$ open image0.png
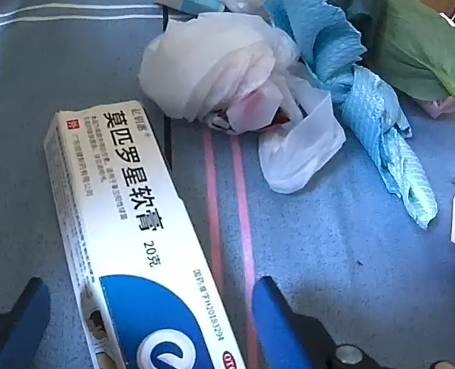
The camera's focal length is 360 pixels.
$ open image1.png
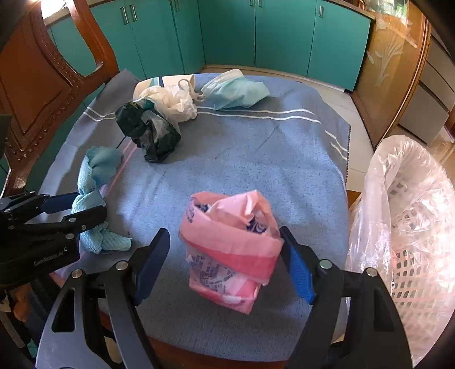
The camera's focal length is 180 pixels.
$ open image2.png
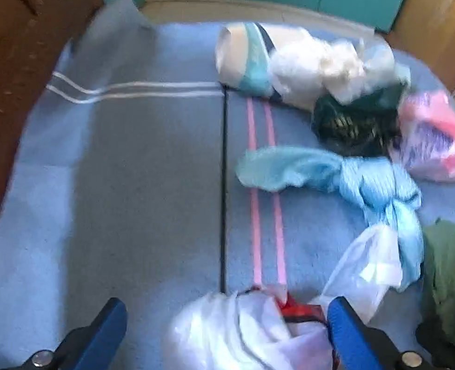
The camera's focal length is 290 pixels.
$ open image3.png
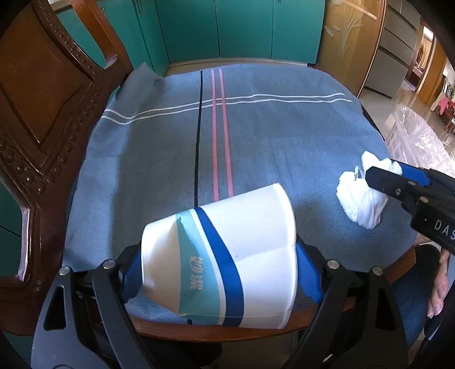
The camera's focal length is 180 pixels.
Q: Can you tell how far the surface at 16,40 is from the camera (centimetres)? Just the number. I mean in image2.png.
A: 12.4
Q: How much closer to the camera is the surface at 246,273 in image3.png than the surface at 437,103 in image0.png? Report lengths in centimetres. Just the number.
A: 12.9
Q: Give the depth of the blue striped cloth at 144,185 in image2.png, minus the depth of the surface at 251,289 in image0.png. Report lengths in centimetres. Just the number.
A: 3.3
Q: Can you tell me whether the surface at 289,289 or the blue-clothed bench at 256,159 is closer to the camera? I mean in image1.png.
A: surface at 289,289
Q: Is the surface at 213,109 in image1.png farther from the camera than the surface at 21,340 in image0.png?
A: yes
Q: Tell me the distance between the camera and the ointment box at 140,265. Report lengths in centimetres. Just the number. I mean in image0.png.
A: 12.6
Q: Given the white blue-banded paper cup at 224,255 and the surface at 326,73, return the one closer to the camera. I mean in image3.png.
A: white blue-banded paper cup at 224,255
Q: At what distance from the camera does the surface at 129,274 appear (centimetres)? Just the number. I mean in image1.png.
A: 6.7
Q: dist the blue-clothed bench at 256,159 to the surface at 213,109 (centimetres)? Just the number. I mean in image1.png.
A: 10.6
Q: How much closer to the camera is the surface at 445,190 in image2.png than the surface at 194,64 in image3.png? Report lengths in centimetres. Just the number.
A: 100.9
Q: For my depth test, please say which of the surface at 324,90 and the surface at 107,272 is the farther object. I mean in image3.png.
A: surface at 324,90
